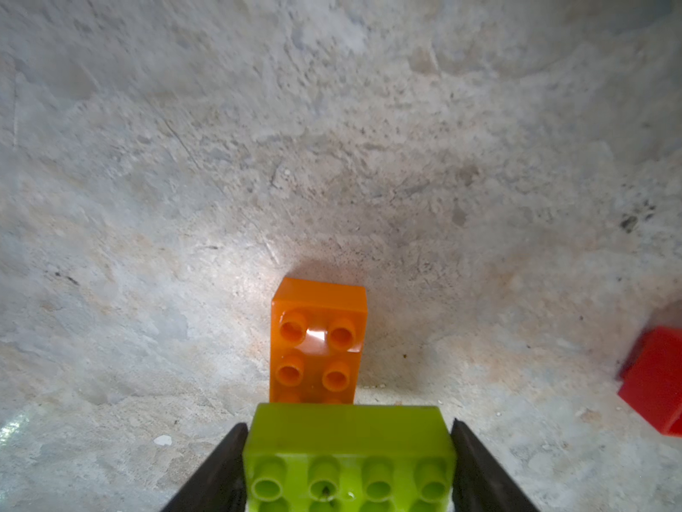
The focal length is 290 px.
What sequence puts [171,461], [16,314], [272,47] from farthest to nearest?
[171,461]
[16,314]
[272,47]

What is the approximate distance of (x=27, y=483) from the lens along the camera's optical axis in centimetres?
15.5

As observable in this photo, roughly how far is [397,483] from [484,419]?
75 millimetres

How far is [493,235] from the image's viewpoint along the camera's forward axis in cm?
10.8

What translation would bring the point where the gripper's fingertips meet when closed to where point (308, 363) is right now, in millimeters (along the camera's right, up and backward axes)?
(-13, 21, -4)

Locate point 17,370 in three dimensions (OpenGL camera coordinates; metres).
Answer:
(-0.150, -0.049, -0.132)

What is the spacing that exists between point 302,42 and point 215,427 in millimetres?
155

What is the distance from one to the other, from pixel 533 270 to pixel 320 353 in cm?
8.5

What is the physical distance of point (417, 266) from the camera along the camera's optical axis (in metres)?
0.112

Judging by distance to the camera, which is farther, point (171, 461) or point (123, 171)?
point (171, 461)

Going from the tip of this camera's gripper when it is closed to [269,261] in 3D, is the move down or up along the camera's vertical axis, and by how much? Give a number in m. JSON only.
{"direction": "up", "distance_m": 0.053}

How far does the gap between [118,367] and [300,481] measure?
105 mm

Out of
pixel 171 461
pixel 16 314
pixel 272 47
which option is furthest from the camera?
pixel 171 461

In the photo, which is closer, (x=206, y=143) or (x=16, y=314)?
(x=206, y=143)

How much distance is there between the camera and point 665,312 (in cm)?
11.0

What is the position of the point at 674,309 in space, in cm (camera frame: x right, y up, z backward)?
(13.1, -1.9, -11.0)

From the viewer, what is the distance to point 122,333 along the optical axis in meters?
0.125

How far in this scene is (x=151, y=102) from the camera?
0.100m

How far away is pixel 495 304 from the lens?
0.370ft

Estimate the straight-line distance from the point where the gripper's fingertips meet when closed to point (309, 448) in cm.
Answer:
2.0

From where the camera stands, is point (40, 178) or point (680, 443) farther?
point (680, 443)

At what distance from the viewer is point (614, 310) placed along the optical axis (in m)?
0.111

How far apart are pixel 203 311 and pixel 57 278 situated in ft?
0.200

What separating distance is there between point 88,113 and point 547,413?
0.216 metres

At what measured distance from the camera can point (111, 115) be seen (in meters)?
0.101

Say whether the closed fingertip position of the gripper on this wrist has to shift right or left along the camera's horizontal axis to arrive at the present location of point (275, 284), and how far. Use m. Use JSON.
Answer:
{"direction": "left", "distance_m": 0.028}

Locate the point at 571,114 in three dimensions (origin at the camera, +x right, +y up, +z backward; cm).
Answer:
(7.7, 4.4, -9.7)
